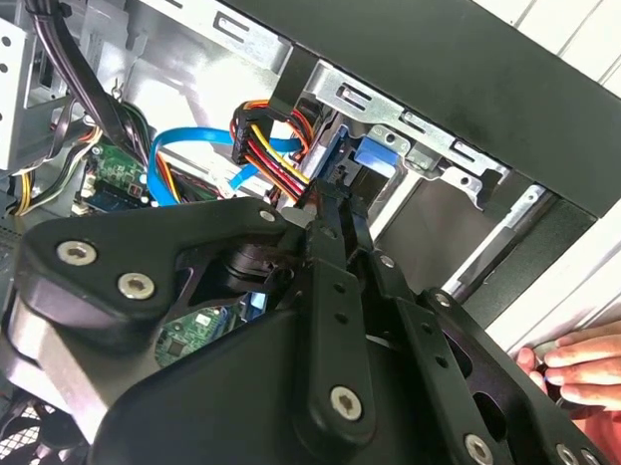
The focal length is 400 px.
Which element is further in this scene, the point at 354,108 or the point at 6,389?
the point at 6,389

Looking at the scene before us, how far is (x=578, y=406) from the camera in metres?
0.376

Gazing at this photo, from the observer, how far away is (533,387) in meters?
0.099

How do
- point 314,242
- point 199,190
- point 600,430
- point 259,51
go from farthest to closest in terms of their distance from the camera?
point 600,430, point 199,190, point 259,51, point 314,242

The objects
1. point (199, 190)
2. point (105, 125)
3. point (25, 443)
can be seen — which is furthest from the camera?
point (25, 443)

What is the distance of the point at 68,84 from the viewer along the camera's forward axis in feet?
0.600

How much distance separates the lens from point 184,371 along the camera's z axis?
6.7 centimetres

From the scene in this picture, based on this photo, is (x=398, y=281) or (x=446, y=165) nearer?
(x=398, y=281)

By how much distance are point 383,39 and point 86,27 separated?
0.198m

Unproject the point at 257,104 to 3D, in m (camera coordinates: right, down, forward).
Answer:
(-0.022, -0.054, 0.164)

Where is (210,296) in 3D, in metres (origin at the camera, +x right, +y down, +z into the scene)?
(-0.028, 0.018, 0.111)

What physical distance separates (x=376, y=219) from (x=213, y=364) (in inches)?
4.78

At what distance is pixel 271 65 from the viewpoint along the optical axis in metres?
0.135

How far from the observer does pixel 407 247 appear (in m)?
0.285

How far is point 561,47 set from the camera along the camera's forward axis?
28.7cm

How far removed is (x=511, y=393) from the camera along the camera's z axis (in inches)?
3.84

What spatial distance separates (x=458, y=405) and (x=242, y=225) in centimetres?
6.5

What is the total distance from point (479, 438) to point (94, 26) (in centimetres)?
27.7

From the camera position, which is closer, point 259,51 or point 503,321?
point 259,51

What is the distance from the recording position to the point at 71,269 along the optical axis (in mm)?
68

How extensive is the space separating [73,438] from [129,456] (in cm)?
36.8

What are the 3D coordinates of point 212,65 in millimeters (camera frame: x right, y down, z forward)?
(-74, -127, 296)

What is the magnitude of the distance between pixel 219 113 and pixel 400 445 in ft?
0.955
